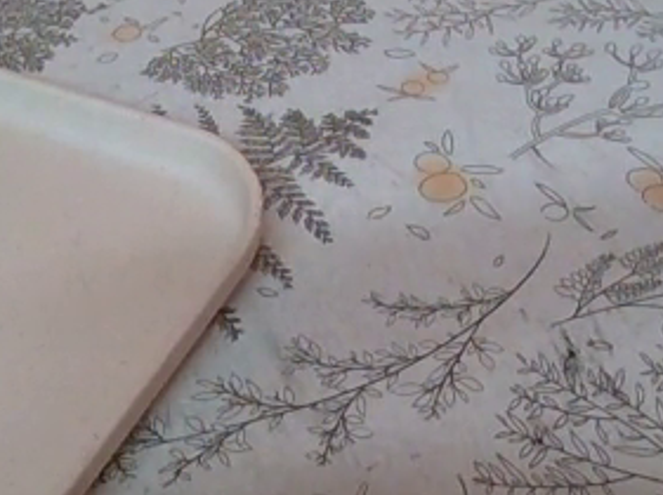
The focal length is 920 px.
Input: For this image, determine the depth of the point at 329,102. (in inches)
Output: 10.9 in
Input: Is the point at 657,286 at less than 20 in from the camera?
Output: yes
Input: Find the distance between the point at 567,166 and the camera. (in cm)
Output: 25.5 cm
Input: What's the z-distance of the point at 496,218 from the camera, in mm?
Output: 242 mm
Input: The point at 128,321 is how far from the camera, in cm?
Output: 21.9 cm
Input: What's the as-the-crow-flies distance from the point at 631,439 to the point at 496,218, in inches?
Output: 2.8 in
